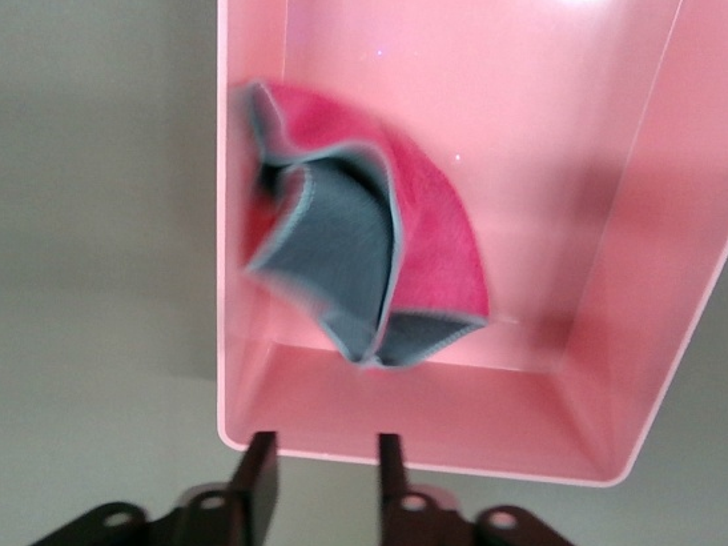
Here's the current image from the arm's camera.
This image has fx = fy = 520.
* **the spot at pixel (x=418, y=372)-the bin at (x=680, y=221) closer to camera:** The bin at (x=680, y=221).
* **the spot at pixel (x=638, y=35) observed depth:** 287 millimeters.
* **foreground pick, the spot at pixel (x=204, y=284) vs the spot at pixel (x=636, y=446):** The spot at pixel (x=636, y=446).
